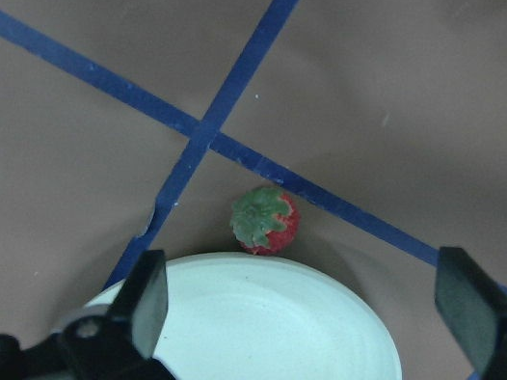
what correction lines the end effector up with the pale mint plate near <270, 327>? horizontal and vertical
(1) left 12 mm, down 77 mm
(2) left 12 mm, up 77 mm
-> 1
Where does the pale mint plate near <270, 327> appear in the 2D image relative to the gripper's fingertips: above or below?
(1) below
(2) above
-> 1
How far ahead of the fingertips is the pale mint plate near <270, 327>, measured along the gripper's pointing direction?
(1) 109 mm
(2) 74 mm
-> 2
